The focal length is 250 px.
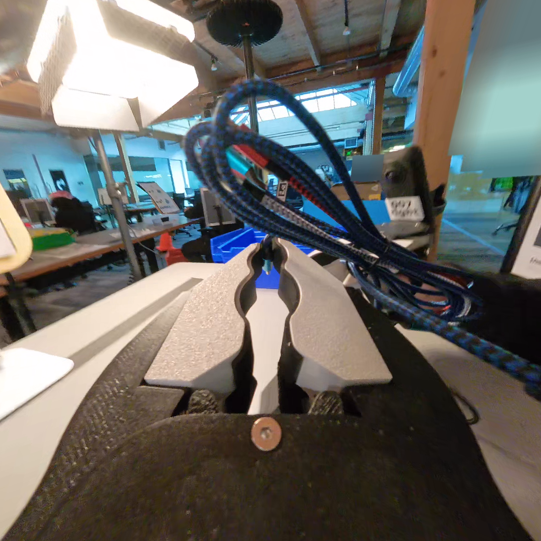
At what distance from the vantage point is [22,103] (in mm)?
4730

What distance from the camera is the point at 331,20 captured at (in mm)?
3881

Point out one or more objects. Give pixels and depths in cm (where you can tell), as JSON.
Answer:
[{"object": "worktop", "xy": [163, 294], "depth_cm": 58.5}, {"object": "bundled usb cables", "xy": [290, 202]}, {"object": "sheet stand", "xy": [14, 374], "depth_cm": 35.2}]

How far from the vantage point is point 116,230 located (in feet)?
7.97

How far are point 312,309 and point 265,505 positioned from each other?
0.175 ft

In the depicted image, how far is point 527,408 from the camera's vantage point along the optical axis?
25.5 cm

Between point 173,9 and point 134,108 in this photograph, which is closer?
point 173,9

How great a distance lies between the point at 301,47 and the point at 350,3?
119.5 cm

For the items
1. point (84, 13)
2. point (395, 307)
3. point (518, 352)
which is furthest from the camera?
point (84, 13)

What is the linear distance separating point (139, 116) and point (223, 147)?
0.73 meters

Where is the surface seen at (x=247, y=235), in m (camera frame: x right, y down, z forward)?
(-0.066, -0.099, 0.705)

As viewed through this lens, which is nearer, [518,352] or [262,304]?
[518,352]

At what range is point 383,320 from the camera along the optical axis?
8.3cm

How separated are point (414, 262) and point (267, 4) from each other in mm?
1654

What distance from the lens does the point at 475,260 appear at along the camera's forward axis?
9.118 ft

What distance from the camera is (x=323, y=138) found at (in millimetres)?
91

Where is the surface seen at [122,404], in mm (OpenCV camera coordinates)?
(-36, 32, 59)

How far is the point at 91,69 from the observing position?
412 millimetres
